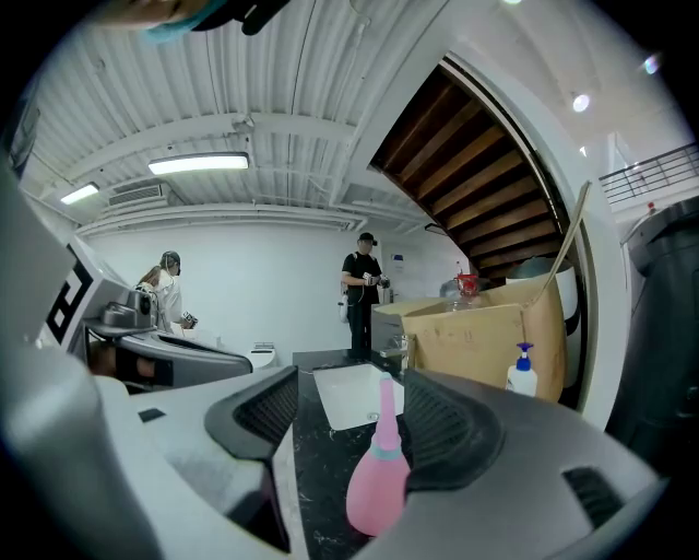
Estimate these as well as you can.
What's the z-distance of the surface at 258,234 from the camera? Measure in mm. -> 2279 millimetres.
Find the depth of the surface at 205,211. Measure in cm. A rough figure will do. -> 175 centimetres.
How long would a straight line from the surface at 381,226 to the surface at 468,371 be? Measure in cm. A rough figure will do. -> 300 centimetres.
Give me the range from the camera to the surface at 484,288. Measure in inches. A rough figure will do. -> 61 inches.
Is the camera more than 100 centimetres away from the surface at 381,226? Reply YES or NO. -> YES.
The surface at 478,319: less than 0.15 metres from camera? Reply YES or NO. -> NO.
